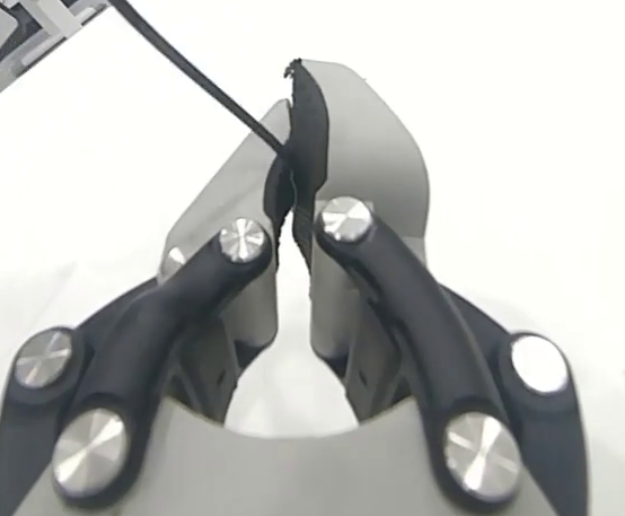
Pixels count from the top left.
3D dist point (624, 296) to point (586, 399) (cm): 4
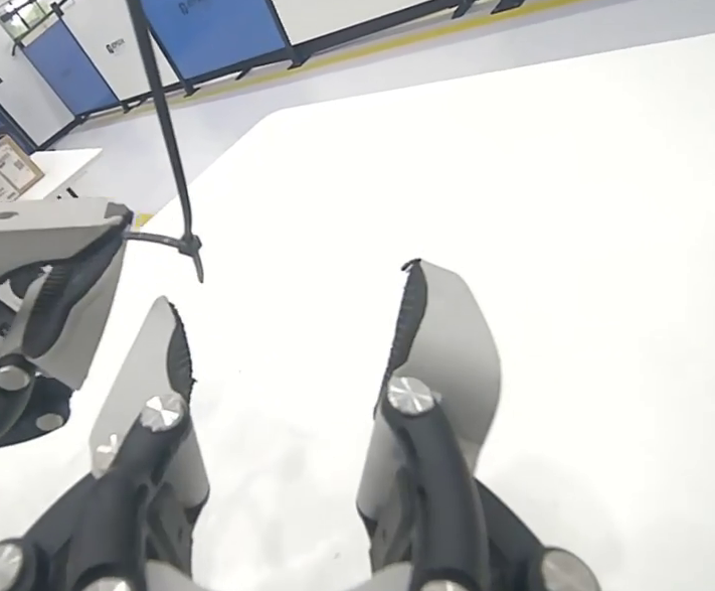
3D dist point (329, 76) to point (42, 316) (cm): 256
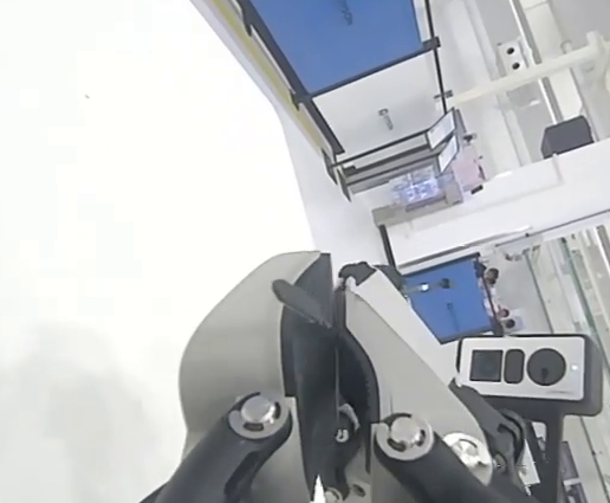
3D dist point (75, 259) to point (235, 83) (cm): 38
